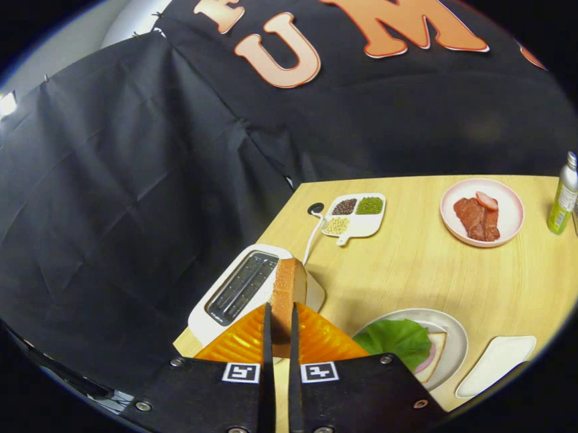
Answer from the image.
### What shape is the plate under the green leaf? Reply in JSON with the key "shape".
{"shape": "round"}

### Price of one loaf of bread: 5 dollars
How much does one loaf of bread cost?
One loaf of bread costs 5 dollars.

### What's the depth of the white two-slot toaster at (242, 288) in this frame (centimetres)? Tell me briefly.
Depth: 31.3 cm.

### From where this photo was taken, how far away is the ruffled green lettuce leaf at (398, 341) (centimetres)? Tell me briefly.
Depth: 24.4 cm.

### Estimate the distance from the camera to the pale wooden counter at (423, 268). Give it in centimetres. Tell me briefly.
Maybe 34.8 cm.

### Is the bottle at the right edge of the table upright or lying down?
Upright

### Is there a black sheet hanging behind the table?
Yes, there is

